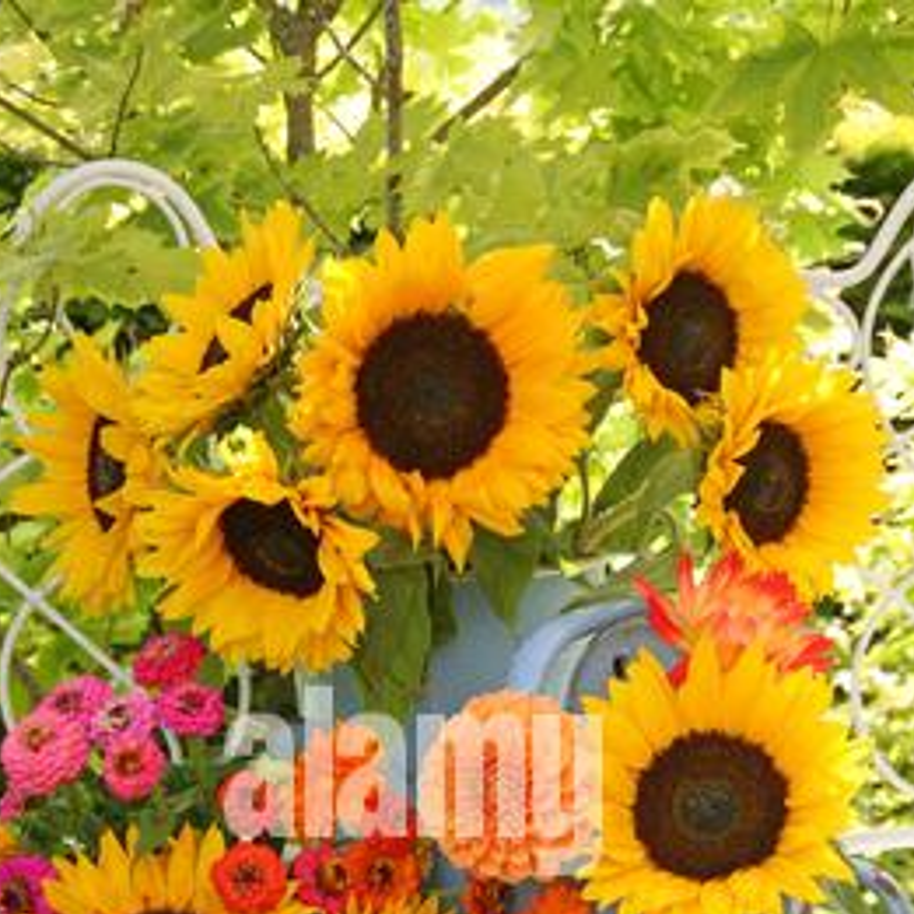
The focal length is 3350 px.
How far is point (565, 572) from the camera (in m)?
1.595
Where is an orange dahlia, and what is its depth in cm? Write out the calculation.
Pixel: (509, 789)
Edges: (502, 877), (520, 695)
Span in pixels = sqrt((520 - 502)^2 + (877 - 695)^2) = 183 px
Real span ≈ 8.1 cm
Depth = focal length * real span / span in pixels = 3350 * 8.1 / 183 = 148.3 cm
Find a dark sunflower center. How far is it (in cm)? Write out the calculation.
Pixel: (432, 393)
Edges: (425, 478), (439, 316)
Span in pixels = sqrt((439 - 425)^2 + (478 - 316)^2) = 163 px
Real span ≈ 7.1 cm
Depth = focal length * real span / span in pixels = 3350 * 7.1 / 163 = 145.9 cm
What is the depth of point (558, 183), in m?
1.615
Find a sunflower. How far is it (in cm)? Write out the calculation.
Pixel: (442, 386)
Edges: (446, 222), (453, 558)
Span in pixels = sqrt((453 - 446)^2 + (558 - 222)^2) = 336 px
Real span ≈ 14.8 cm
Depth = focal length * real span / span in pixels = 3350 * 14.8 / 336 = 147.6 cm
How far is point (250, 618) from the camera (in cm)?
150.4
